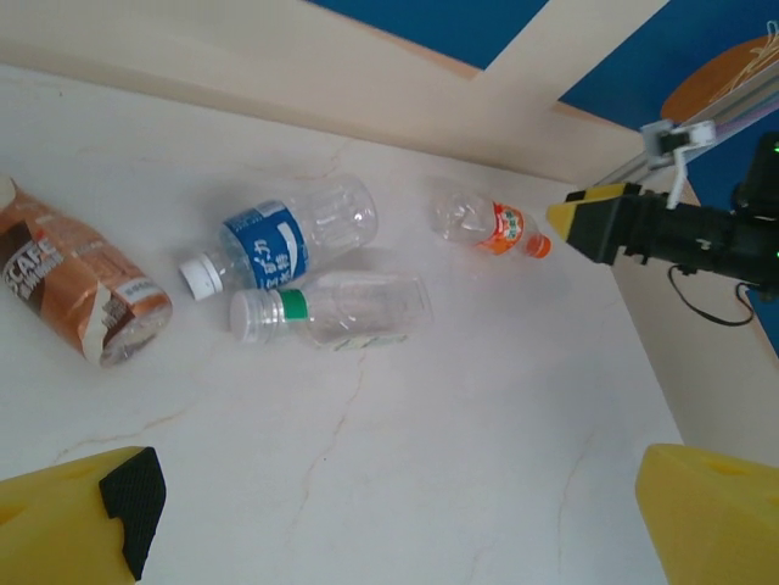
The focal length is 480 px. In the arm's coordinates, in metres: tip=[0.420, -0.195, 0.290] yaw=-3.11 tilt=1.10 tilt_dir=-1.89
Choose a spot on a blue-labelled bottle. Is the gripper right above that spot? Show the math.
Blue-labelled bottle: at (287, 237)
Going straight down, the gripper lands at: (155, 544)
Error right in the image: about 0.036 m
Error up in the image: about 0.203 m
Image right, in the arm's axes = (cos(yaw), sin(yaw)) = (cos(-3.11), sin(-3.11)) = (-1.000, -0.032)
Image up, in the arm's axes = (-sin(yaw), cos(yaw)) = (0.032, -1.000)
Move = error right * image right + error up * image up = 0.036 * (-1.000, -0.032) + 0.203 * (0.032, -1.000) = (-0.030, -0.204) m
Goal = tip + move = (0.420, -0.195) + (-0.030, -0.204) = (0.390, -0.399) m
Distance to move = sqrt((-0.030)^2 + (-0.204)^2) = 0.206 m
Lined up (within 0.02 m)? 0.206 >= 0.02, so no
